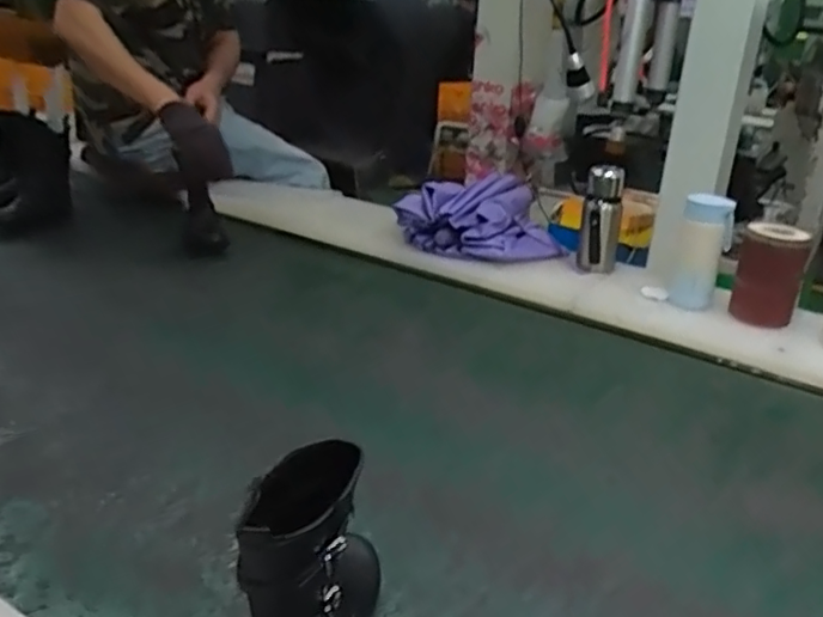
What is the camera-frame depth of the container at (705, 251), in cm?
115.0
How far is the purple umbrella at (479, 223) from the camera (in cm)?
134.3
